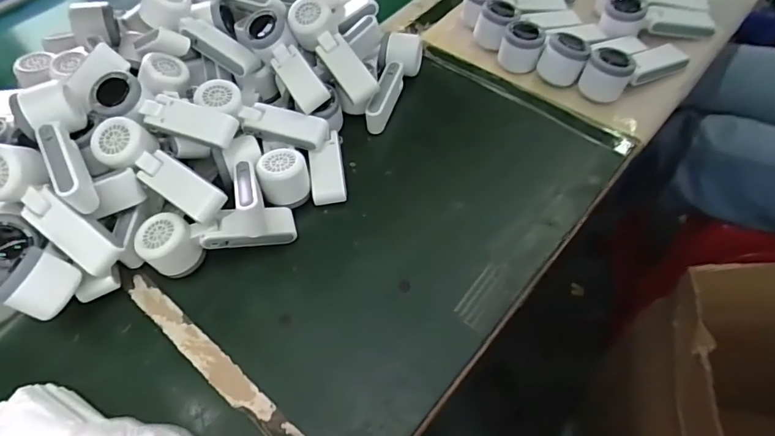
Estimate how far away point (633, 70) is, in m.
0.623
